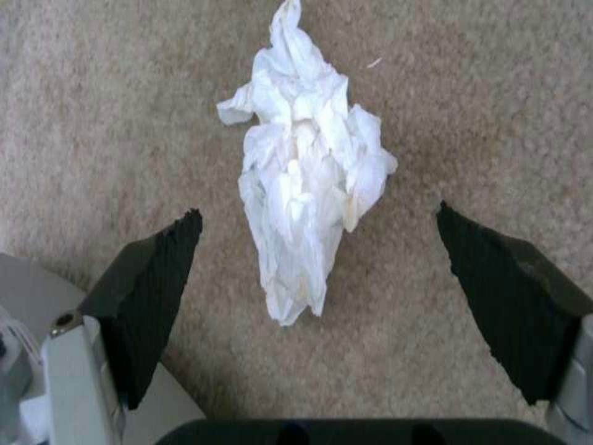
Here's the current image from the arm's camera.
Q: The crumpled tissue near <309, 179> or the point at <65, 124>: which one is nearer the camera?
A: crumpled tissue near <309, 179>
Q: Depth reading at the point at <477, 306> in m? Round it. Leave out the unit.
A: 0.10
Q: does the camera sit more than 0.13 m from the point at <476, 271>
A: Nope.
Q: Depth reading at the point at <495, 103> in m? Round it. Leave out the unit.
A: 0.12
